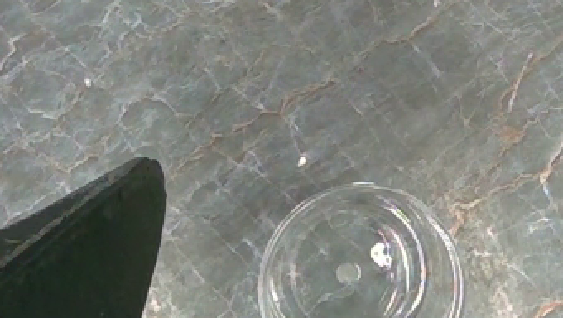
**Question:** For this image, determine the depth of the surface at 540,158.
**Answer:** The surface at 540,158 is at a depth of 354 mm.

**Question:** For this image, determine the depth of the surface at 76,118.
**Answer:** The surface at 76,118 is at a depth of 345 mm.

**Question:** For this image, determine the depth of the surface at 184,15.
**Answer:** The surface at 184,15 is at a depth of 349 mm.

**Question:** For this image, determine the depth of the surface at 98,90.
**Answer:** The surface at 98,90 is at a depth of 346 mm.

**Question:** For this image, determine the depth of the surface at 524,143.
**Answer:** The surface at 524,143 is at a depth of 354 mm.

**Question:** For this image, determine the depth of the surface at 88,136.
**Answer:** The surface at 88,136 is at a depth of 345 mm.

